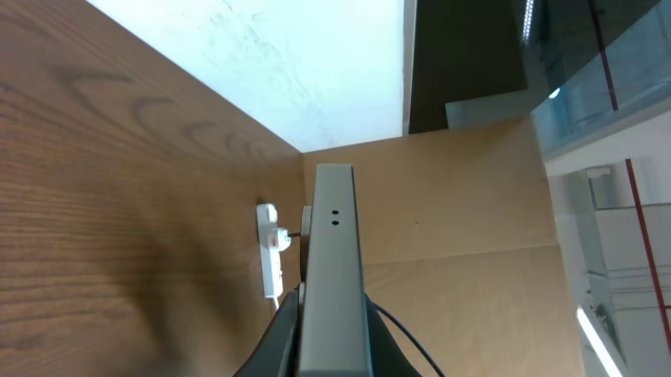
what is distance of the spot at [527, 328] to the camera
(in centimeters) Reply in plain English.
The camera is separated from the spot at [527, 328] by 100.8 cm.

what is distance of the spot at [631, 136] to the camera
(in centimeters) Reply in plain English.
The camera is separated from the spot at [631, 136] by 229.4 cm.

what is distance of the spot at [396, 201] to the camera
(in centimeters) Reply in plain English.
The camera is separated from the spot at [396, 201] by 112.6 cm.

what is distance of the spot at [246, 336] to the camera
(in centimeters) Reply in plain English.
The camera is separated from the spot at [246, 336] by 64.2 cm.

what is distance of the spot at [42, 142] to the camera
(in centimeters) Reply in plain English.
The camera is separated from the spot at [42, 142] by 30.8 cm.

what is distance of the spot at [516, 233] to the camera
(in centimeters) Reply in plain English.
The camera is separated from the spot at [516, 233] by 103.5 cm.

